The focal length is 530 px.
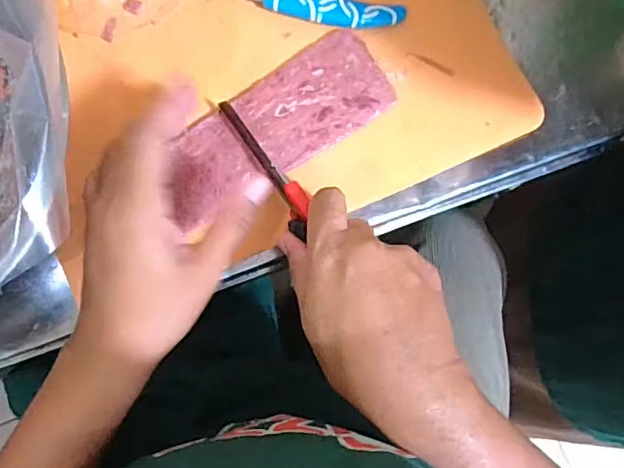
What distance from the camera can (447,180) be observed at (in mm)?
391

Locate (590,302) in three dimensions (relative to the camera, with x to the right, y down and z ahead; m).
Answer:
(0.301, 0.077, 0.617)

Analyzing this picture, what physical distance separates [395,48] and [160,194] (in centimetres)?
21.5

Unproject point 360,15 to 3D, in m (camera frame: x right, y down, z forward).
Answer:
(0.032, -0.151, 0.392)

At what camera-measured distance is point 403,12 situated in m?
0.40

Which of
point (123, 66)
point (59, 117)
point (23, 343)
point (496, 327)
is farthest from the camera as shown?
point (496, 327)

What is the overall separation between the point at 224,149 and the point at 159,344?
0.14 metres

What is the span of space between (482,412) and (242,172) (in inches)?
8.04

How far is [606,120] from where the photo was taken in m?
0.42

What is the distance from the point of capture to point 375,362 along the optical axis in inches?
10.63

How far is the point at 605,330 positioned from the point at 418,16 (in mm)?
394

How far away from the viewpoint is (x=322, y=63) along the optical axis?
38.3cm

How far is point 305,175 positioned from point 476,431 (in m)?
0.19

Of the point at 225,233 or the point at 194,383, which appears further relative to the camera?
the point at 194,383

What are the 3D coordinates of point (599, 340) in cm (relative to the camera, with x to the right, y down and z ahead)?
(30.5, 11.6, 60.2)

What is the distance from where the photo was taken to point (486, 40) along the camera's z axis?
417 millimetres

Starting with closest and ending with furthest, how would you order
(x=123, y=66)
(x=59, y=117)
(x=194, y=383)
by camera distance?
(x=59, y=117), (x=123, y=66), (x=194, y=383)

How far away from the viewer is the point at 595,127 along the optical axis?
42.3 centimetres

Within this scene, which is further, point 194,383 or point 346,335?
point 194,383

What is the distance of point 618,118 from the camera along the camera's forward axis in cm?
42.6

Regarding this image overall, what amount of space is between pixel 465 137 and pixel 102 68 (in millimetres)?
255

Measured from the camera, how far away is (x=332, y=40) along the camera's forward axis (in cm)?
38.9

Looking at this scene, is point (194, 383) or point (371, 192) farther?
point (194, 383)
